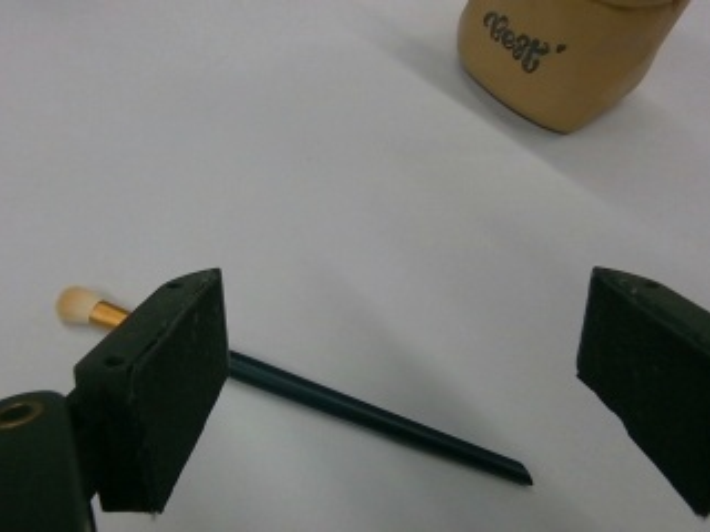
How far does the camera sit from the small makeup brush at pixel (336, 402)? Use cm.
about 14.6 cm

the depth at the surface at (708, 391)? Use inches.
about 2.6 in

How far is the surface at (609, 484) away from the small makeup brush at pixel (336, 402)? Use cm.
about 8.3 cm

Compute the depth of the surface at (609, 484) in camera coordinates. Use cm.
about 13.8 cm

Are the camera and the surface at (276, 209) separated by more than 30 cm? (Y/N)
N

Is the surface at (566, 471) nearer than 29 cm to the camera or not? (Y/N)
Y

